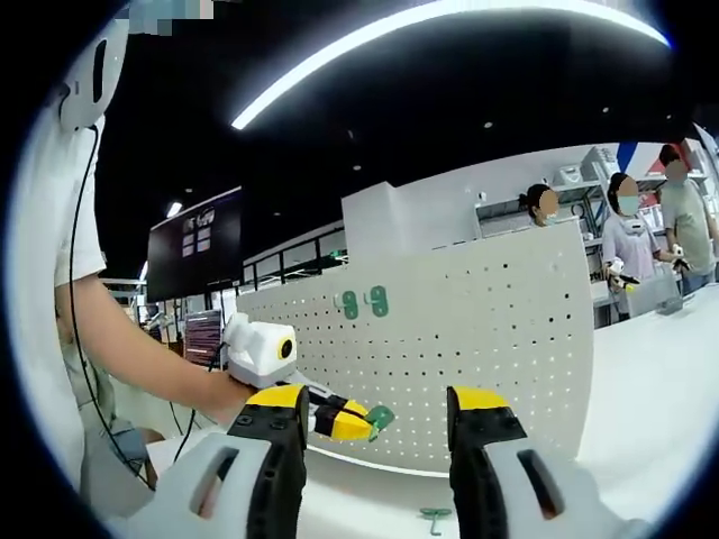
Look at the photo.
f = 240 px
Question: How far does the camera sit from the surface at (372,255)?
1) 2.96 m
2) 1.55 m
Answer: 1

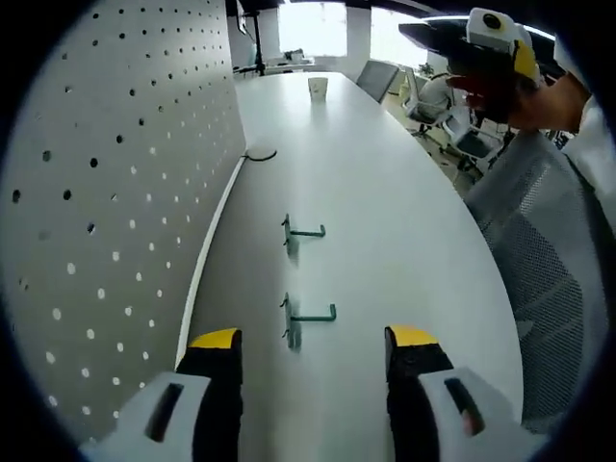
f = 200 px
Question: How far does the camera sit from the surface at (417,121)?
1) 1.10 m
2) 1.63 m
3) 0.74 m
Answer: 2

